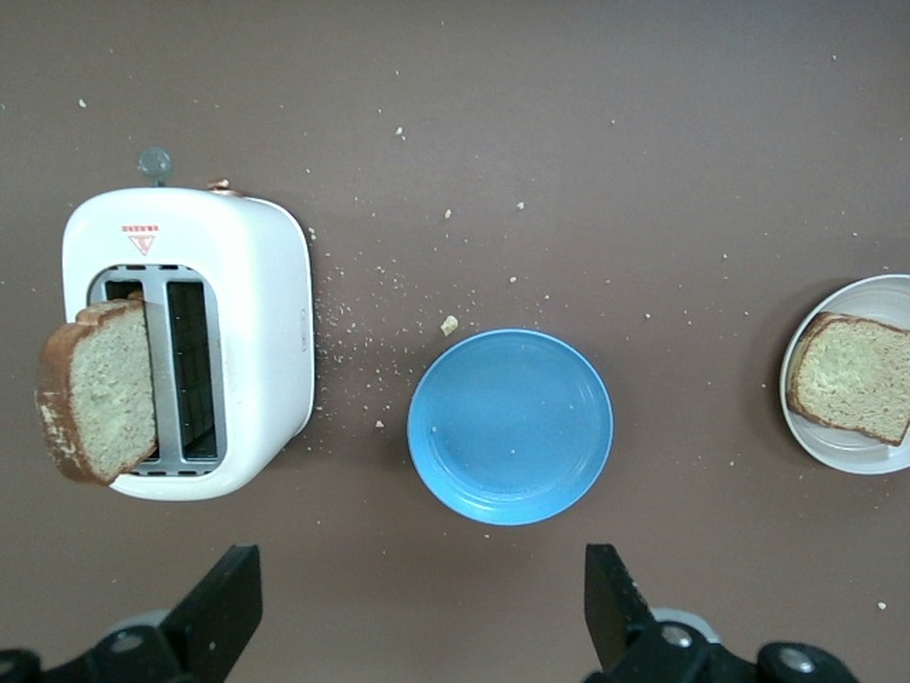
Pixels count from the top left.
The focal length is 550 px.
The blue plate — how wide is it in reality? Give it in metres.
0.197

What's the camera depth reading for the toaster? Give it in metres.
0.362

